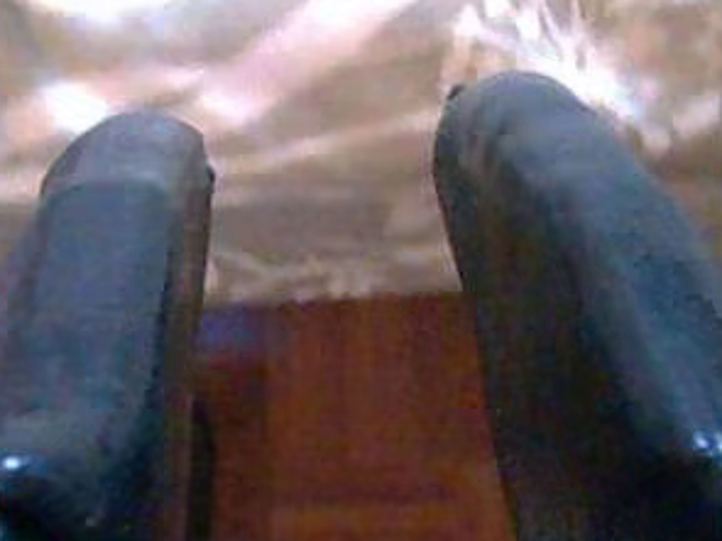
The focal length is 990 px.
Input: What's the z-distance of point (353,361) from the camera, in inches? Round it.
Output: ~28 inches
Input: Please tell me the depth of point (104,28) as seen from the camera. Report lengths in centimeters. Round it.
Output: ~26 centimeters
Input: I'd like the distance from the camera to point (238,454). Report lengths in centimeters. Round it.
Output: ~72 centimeters
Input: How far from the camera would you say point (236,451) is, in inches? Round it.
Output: ~28 inches
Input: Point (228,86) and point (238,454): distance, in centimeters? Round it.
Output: ~49 centimeters
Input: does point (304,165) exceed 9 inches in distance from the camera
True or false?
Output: true
